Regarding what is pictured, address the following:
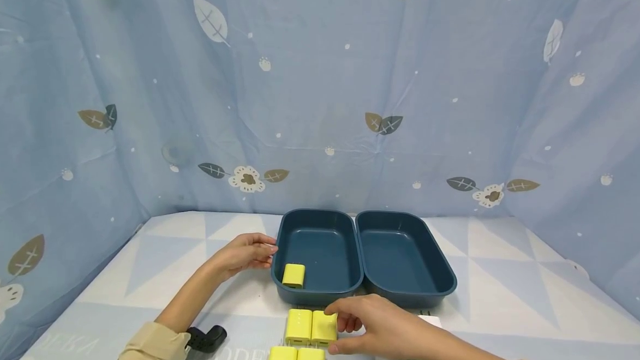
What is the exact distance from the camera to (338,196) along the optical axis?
67.8 cm

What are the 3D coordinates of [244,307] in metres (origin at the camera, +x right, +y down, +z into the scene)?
(-0.134, 0.250, 0.454)

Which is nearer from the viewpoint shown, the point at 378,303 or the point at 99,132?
the point at 378,303

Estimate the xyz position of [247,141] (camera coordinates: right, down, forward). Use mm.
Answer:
(-165, -96, 578)

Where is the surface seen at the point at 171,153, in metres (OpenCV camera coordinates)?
(-0.364, -0.072, 0.618)

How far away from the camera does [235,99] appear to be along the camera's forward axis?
525mm

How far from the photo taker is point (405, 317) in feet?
1.05

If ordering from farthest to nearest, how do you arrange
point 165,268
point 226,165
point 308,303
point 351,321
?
point 226,165 → point 165,268 → point 308,303 → point 351,321

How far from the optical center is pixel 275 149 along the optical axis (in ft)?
1.92

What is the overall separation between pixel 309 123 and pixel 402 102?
19.8 cm

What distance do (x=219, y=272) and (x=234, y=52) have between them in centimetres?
42.7

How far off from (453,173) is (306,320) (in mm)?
486

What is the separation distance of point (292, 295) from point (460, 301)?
1.049 ft

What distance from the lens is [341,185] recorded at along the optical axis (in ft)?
2.14

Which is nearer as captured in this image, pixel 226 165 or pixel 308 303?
pixel 308 303

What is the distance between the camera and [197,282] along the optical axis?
372mm

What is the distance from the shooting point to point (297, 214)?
0.62 m

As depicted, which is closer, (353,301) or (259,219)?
(353,301)

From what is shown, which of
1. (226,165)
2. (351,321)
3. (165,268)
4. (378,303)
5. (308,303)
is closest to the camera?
(378,303)

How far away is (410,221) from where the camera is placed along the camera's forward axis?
2.078 feet

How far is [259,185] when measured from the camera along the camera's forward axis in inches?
25.84

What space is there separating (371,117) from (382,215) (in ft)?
0.92

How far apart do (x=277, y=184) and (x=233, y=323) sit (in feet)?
1.12
